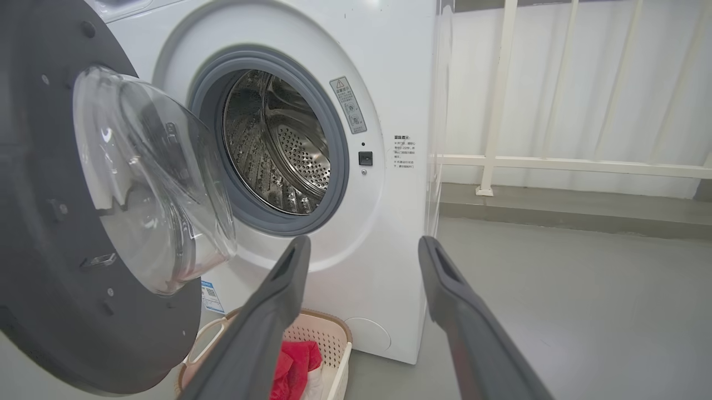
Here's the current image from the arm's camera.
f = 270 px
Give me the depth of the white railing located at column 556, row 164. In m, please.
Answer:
~1.147 m
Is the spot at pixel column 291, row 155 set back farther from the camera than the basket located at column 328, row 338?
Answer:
Yes
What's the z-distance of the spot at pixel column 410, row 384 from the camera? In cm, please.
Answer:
~58.1 cm
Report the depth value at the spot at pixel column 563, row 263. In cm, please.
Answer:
~91.0 cm
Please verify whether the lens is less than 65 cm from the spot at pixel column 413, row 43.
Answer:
Yes
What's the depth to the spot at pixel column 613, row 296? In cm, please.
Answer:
~76.0 cm
